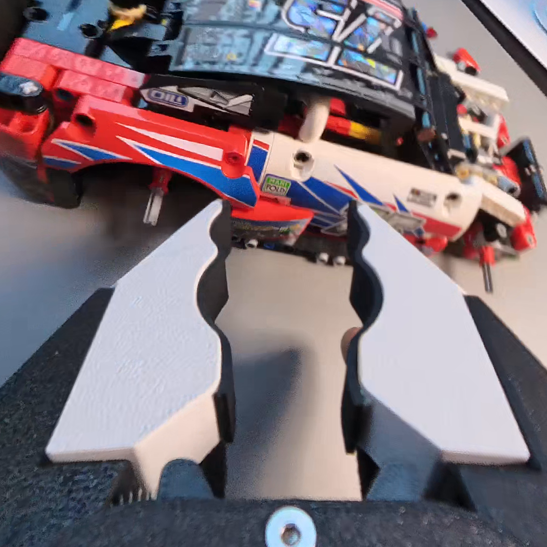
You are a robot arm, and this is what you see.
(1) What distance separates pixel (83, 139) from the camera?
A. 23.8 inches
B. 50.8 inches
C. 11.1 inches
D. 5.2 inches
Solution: D
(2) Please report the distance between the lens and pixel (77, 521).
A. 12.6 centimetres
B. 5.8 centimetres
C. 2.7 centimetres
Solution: B
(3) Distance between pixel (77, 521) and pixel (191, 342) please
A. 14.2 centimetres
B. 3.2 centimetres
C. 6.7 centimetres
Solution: B
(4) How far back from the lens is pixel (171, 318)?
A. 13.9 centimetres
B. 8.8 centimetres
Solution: B
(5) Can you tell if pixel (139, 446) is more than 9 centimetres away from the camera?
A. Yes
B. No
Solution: B
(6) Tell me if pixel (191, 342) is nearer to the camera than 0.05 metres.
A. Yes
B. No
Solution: B
